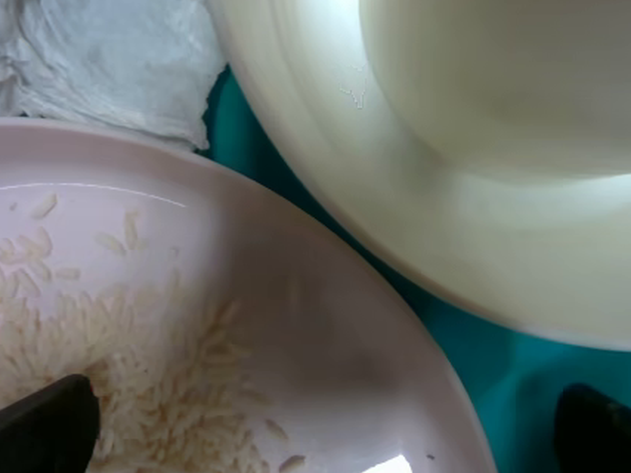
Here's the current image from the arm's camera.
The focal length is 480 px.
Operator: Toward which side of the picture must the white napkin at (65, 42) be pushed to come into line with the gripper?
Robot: right
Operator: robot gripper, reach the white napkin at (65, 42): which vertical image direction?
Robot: up
